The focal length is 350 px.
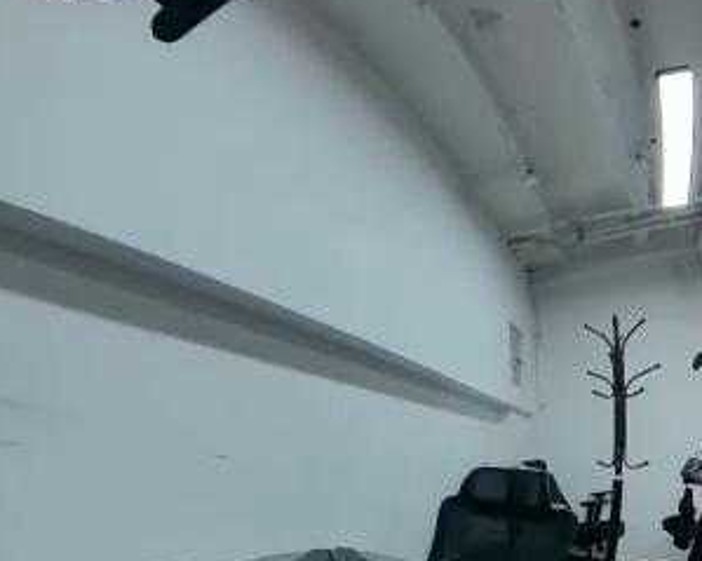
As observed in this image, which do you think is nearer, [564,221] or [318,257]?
[318,257]

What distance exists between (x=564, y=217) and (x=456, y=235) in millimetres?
1677

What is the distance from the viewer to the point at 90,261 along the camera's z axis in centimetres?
84.6

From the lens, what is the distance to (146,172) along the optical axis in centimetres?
89.8

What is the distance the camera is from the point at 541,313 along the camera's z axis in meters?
3.768

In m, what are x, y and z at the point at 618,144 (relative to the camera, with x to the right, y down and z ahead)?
(2.046, -1.158, 2.460)

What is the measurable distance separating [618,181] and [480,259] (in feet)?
5.010

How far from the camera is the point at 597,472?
2.753 meters

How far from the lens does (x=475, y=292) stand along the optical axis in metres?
2.482

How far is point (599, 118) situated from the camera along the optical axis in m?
2.322

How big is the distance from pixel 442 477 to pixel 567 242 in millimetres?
2561

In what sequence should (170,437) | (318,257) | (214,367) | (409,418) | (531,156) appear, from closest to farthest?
1. (170,437)
2. (214,367)
3. (318,257)
4. (409,418)
5. (531,156)

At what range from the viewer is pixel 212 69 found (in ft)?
3.820

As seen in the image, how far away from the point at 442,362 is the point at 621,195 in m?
2.537

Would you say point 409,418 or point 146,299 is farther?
point 409,418

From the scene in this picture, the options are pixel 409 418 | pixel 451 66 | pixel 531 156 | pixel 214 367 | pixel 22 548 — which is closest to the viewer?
pixel 22 548

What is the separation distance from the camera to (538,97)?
229.9cm

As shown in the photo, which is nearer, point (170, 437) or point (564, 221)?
point (170, 437)

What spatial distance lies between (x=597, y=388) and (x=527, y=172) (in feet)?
7.486

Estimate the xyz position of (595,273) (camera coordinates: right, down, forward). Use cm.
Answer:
(262.7, -19.1, 352.4)

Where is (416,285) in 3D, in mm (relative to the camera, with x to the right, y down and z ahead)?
(338, 19, 1844)

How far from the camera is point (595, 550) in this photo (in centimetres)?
221.8

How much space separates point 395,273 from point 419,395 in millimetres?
741
